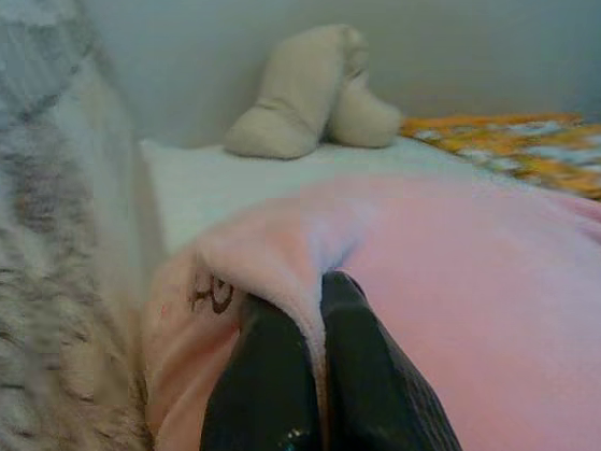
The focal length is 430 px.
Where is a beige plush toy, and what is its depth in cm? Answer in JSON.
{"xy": [314, 90], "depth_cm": 92.7}
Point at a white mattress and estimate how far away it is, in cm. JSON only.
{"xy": [202, 185], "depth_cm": 80.4}
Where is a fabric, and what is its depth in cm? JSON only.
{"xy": [484, 276], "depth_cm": 12.7}
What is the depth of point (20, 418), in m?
0.124
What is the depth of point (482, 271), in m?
0.128
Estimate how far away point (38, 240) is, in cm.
20.0
